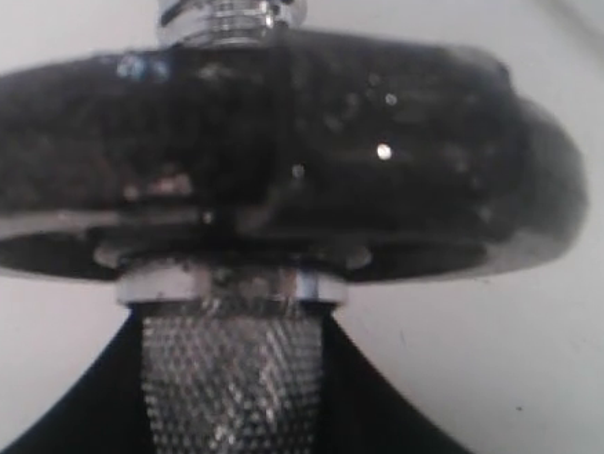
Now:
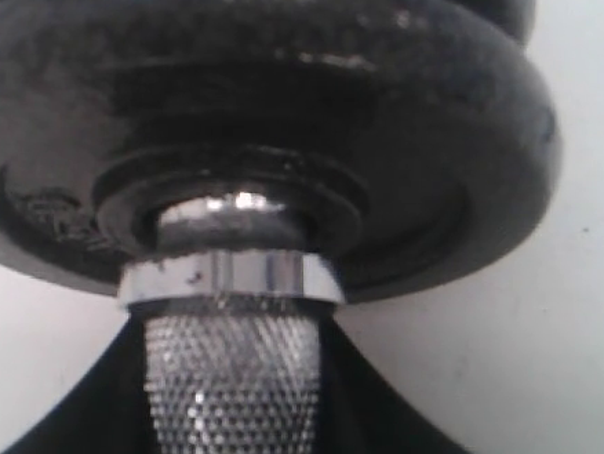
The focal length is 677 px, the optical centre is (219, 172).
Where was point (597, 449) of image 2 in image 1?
out of view
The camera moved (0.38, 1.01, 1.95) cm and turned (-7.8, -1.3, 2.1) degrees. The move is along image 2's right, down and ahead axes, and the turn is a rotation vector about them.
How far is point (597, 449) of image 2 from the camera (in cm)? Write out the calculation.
Match in image 1: out of view, so can't triangulate
Estimated depth ~ 13.6 cm
